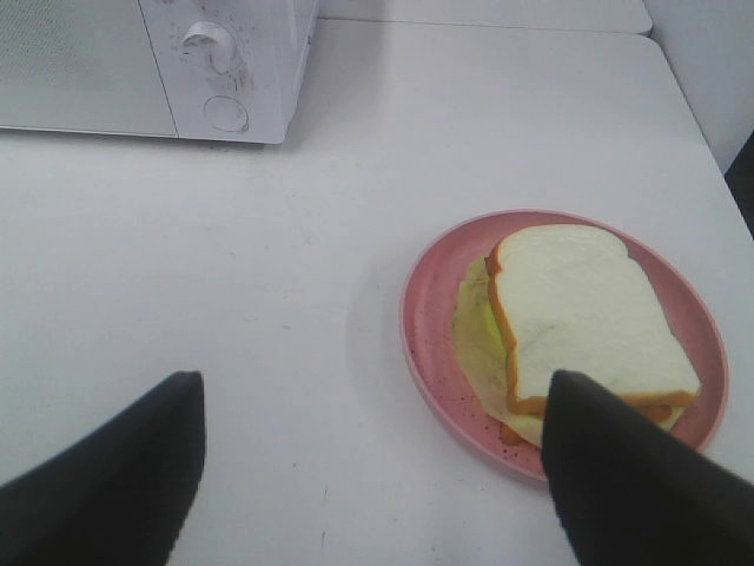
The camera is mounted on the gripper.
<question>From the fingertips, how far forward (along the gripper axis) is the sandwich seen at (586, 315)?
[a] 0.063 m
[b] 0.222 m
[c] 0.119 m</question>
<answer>b</answer>
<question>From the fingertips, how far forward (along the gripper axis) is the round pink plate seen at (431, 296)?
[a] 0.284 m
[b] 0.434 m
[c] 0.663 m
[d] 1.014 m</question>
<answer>a</answer>
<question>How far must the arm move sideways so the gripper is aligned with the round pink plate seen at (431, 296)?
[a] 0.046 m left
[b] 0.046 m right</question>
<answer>b</answer>
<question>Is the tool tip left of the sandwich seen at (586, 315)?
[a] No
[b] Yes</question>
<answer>b</answer>
